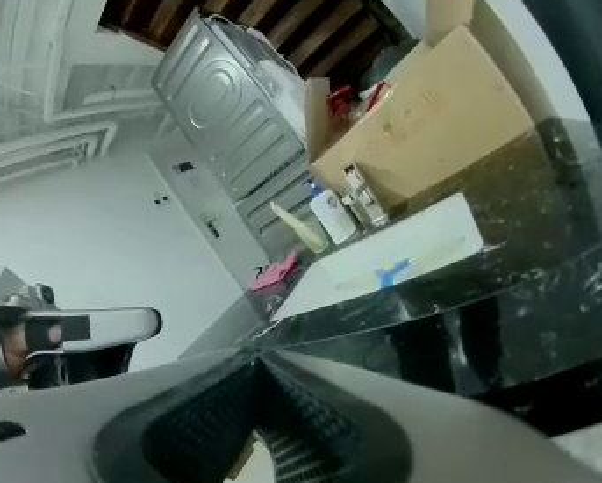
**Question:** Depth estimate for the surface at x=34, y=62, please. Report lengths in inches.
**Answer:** Maybe 39.1 inches.

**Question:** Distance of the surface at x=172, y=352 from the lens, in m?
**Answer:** 2.041 meters, roughly.

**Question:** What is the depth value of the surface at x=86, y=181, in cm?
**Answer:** Around 192.7 centimeters.

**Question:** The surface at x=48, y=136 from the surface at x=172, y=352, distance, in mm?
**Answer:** The distance is about 2067 millimeters.

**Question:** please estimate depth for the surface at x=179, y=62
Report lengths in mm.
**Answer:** Depth: 992 millimeters.

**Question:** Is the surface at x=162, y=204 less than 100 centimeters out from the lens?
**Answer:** no

